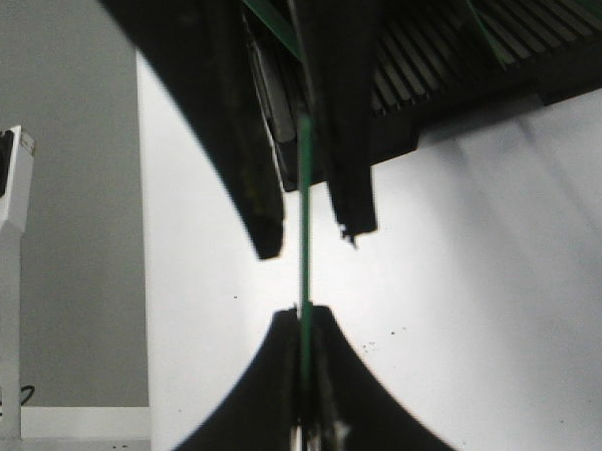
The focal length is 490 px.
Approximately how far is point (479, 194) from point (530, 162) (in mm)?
37

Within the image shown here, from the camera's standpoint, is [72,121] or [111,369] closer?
[111,369]

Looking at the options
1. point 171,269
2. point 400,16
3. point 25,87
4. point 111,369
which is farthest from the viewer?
point 25,87

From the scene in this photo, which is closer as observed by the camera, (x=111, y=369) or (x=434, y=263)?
(x=434, y=263)

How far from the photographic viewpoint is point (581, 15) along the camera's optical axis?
0.308 metres

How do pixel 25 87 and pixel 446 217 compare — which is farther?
pixel 25 87

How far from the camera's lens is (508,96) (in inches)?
12.34

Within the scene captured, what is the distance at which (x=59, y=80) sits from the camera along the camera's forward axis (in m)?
1.695

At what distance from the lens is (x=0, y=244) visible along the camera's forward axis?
358mm

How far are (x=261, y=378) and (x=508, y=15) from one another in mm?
329

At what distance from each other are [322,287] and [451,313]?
0.235 ft

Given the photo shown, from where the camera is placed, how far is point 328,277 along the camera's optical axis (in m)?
0.290

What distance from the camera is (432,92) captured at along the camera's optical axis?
0.305 m

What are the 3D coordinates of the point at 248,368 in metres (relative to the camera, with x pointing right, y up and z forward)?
(-0.009, -0.025, 0.088)

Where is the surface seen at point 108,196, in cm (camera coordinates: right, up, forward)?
(-53.2, 8.0, 135.1)

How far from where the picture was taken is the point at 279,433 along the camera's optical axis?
0.068 metres

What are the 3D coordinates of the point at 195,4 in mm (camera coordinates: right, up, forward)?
(-17, 35, 77)

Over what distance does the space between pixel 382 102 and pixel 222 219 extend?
13.0cm

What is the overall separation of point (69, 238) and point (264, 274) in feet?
3.812

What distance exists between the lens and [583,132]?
0.990 feet

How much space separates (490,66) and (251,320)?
21.3 cm

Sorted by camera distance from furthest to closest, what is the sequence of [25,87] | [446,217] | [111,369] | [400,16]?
[25,87], [111,369], [400,16], [446,217]

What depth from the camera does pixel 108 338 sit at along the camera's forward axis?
3.650ft
